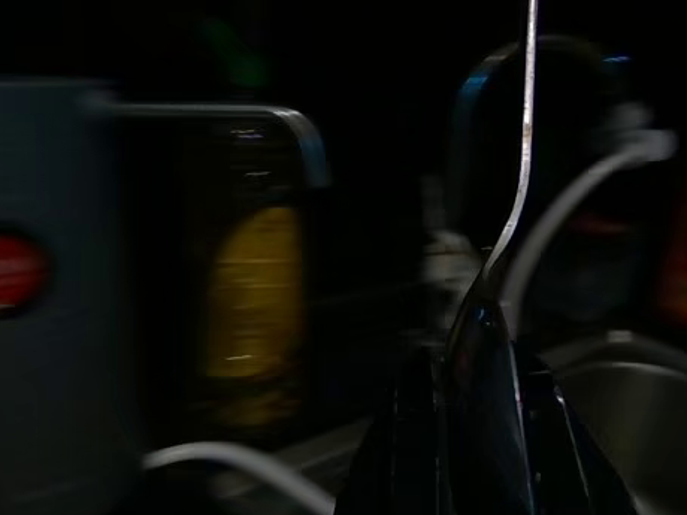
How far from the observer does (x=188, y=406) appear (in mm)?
459

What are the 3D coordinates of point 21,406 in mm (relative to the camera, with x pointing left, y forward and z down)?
(158, 312, 74)

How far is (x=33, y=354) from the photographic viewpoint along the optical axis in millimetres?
305

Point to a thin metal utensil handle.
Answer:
(527, 118)

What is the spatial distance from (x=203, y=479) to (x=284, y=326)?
0.122 metres

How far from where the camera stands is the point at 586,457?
0.235 ft

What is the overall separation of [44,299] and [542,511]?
28.6 cm

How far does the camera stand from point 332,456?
461 millimetres

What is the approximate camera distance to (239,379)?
17.97 inches

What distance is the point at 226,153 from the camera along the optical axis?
1.314 ft

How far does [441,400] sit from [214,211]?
0.349 meters

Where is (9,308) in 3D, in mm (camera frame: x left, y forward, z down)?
(153, 294, 24)

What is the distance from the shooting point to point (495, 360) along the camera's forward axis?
3.26 inches

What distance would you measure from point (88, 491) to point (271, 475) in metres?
0.118

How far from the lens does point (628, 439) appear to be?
0.637 meters

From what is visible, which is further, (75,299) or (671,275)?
(671,275)

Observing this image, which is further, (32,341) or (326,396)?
(326,396)

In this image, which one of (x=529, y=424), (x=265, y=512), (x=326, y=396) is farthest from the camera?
(x=326, y=396)
